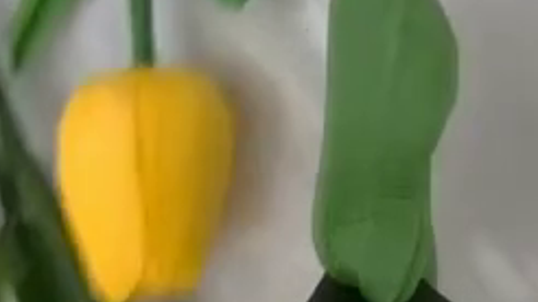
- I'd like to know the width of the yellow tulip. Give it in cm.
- Probably around 3.3cm.
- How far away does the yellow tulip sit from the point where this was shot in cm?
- It's about 13.3cm away.
